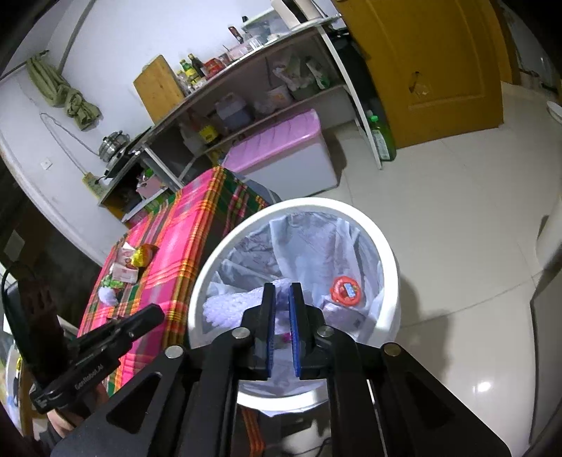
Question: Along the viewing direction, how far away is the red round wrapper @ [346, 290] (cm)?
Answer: 29.0

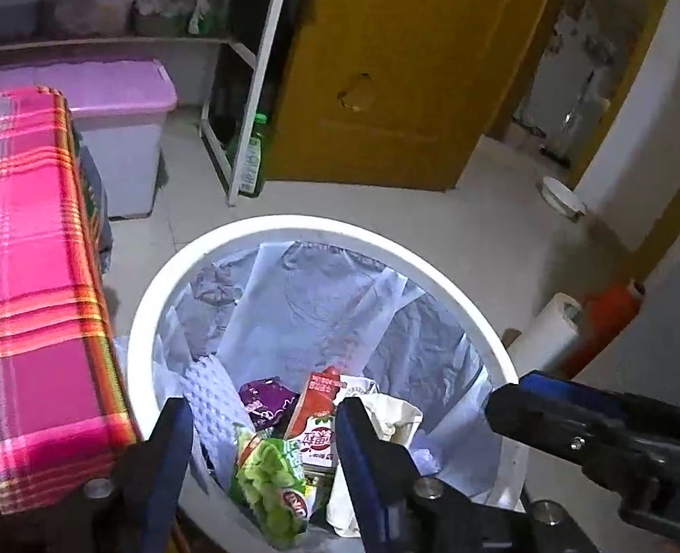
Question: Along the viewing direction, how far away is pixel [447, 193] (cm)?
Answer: 164.2

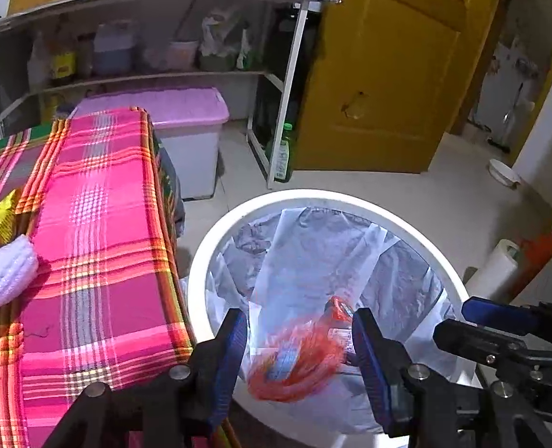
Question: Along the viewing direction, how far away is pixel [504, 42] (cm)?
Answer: 181.4

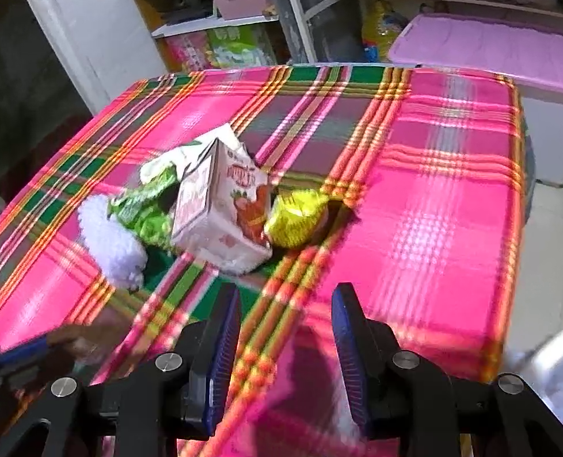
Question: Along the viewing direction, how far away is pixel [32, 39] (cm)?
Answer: 208.7

